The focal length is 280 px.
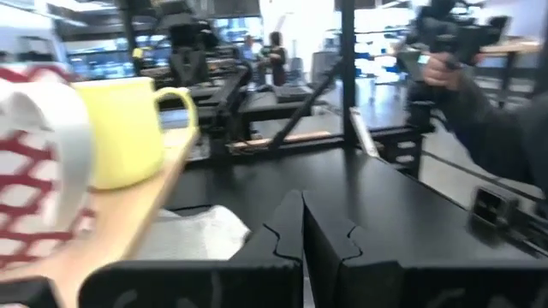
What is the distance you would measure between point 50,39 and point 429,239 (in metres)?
5.736

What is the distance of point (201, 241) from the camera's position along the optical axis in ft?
1.136

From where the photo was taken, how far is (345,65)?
0.707 m

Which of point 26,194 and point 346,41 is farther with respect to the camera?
point 346,41

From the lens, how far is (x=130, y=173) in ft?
0.765

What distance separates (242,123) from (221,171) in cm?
50.0

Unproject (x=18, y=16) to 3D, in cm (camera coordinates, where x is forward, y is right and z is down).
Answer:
(403.3, -377.5, -205.1)

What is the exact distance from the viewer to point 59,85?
0.130 meters

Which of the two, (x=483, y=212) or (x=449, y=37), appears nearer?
(x=483, y=212)

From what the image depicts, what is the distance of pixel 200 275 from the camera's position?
0.115ft

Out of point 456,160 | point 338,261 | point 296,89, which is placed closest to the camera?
point 338,261

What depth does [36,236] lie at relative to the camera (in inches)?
5.75

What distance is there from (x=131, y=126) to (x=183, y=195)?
13.39 inches

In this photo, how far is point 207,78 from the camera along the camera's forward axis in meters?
0.531

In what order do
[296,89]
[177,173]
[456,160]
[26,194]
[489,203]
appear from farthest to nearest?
[456,160] > [296,89] > [489,203] > [177,173] > [26,194]

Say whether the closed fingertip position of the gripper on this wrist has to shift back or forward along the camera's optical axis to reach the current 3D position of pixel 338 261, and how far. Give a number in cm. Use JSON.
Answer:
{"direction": "back", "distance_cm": 4.8}

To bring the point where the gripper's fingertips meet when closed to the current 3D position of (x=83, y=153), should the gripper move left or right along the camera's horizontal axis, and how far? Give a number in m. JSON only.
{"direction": "left", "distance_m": 0.103}

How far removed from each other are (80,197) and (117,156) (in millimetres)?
82

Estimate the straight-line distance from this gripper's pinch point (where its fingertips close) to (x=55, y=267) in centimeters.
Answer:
13.8

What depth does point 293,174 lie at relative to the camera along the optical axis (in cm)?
59.9

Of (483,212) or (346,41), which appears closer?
(483,212)

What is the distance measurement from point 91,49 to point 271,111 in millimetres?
4876

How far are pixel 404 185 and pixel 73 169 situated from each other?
51.0 centimetres

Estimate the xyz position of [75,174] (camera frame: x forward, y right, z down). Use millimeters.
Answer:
(134, -98, 8)

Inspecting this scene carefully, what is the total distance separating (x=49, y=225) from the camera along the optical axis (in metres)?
0.148

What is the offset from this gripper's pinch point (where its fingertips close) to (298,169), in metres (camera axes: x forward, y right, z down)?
(0.514, 0.039, 0.010)

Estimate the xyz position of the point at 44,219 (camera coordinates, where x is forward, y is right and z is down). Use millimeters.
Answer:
(145, -123, 33)
